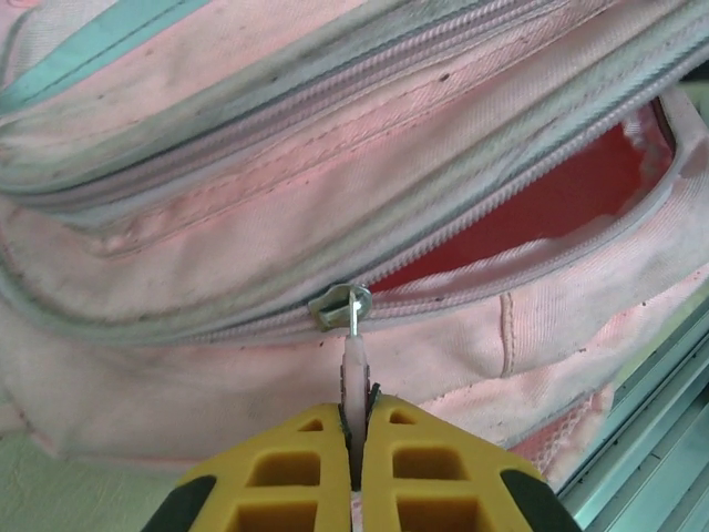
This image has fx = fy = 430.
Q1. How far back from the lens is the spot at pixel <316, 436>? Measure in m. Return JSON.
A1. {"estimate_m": 0.075}

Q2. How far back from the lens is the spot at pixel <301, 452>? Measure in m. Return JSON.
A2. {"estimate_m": 0.071}

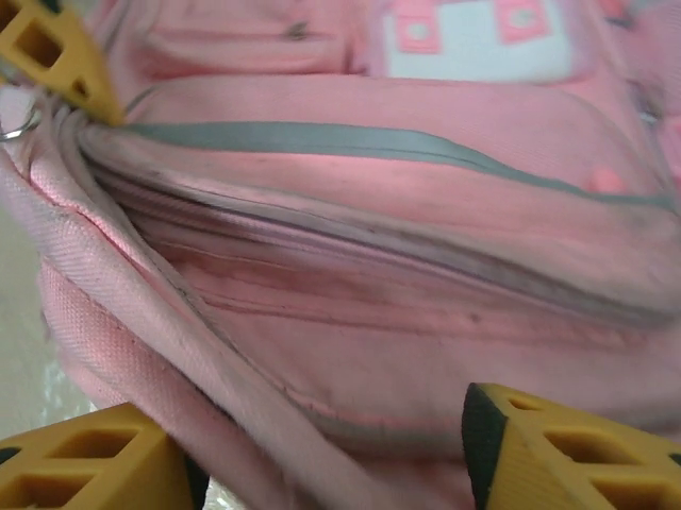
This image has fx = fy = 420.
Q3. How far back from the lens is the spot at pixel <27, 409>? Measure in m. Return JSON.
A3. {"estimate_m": 0.264}

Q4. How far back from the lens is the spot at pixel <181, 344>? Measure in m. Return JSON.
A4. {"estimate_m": 0.075}

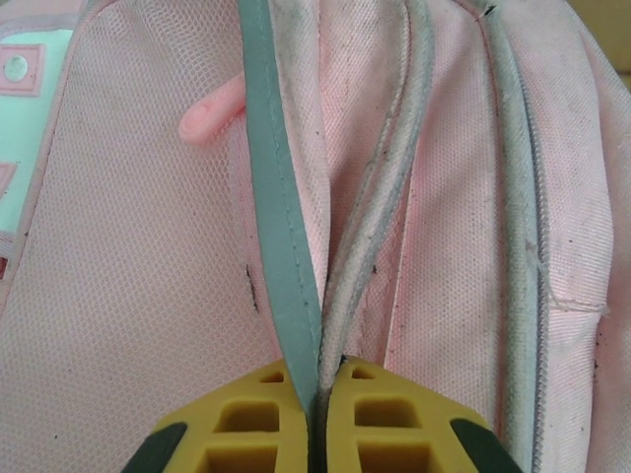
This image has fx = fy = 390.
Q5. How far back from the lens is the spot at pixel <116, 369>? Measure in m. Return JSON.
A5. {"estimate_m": 0.110}

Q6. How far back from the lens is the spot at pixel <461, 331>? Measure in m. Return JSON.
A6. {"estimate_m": 0.100}

